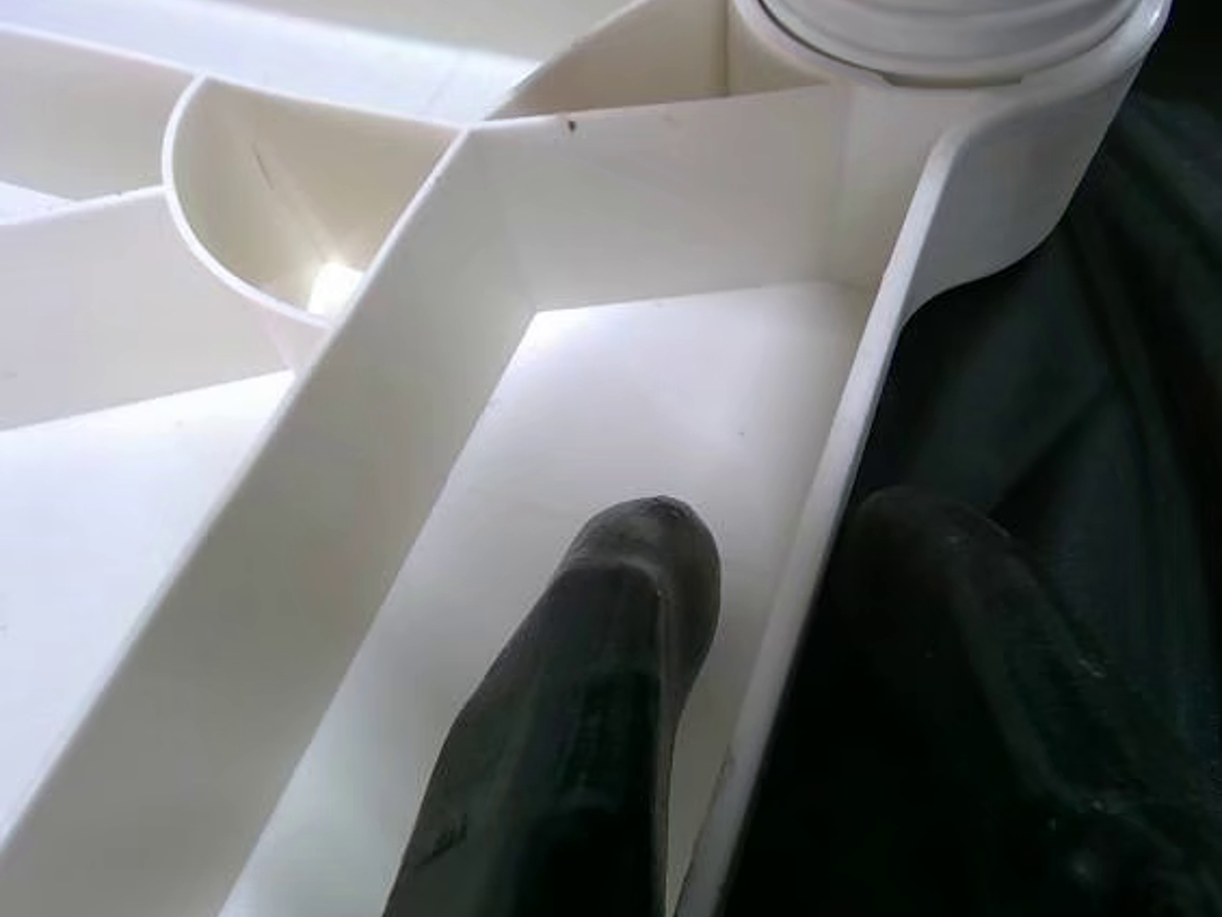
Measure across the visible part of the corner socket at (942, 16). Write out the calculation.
True span ≈ 3.9 cm
Opposite edges: (768, 16), (1125, 16)
Apparent span = 1125 - 768 = 357 px
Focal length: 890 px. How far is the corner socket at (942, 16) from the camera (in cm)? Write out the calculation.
Distance from the camera = focal length · true span / apparent span = 890 · 3.9 / 357 = 9.7 cm
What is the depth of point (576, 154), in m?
0.112
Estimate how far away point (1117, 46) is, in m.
0.097
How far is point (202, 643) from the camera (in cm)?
9.0
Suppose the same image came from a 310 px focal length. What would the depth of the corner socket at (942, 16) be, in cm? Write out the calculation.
Distance from the camera = focal length · true span / apparent span = 310 · 3.9 / 357 = 3.4 cm
